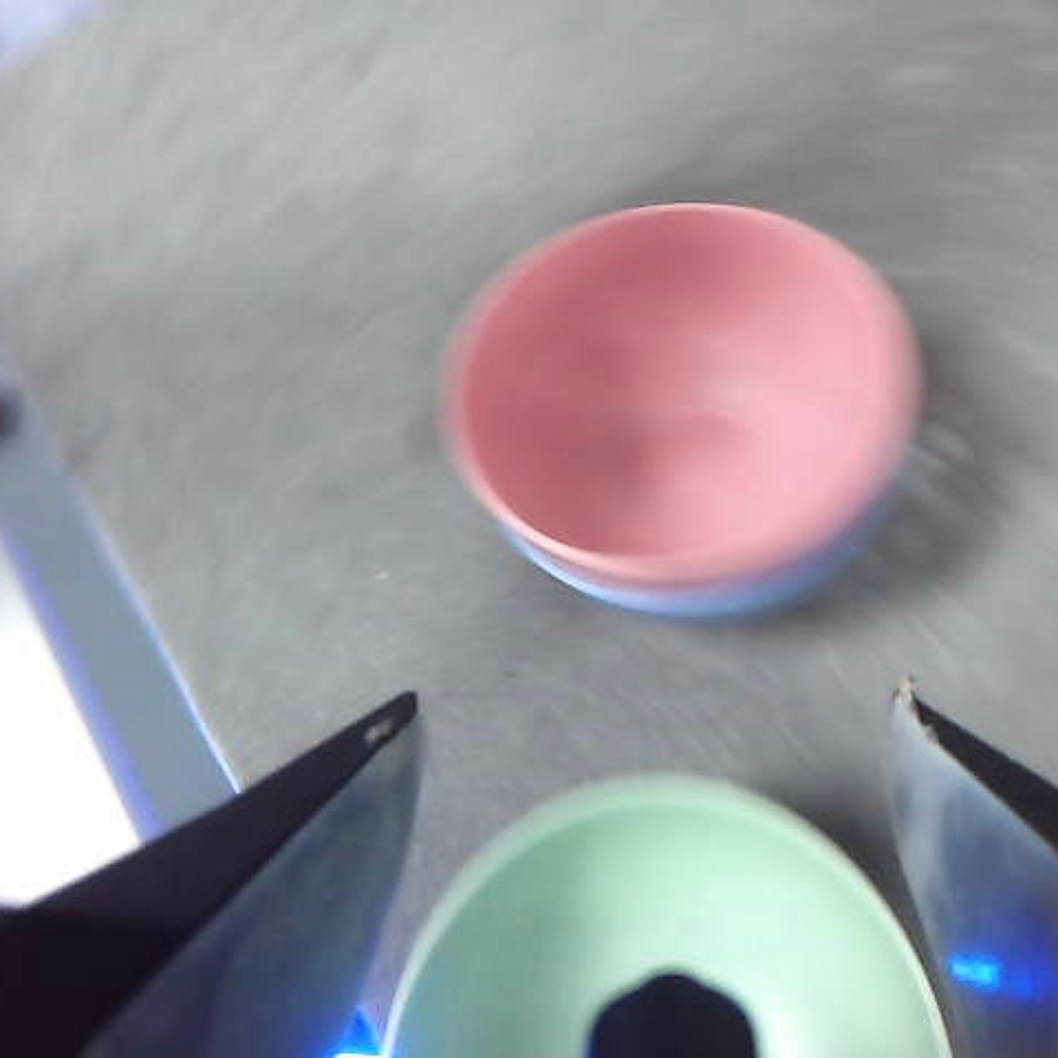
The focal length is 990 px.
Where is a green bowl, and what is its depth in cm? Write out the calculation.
Pixel: (631, 880)
Edge pixels: (430, 916), (893, 916)
Apparent size = 893 - 430 = 463 px
True size ~ 13.5 cm
Depth = focal length * true size / apparent size = 990 * 13.5 / 463 = 28.9 cm
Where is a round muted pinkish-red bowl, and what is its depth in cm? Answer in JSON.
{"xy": [686, 386], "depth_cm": 39.6}
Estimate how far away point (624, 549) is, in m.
0.37
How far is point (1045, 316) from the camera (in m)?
0.41
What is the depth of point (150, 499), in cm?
44.4
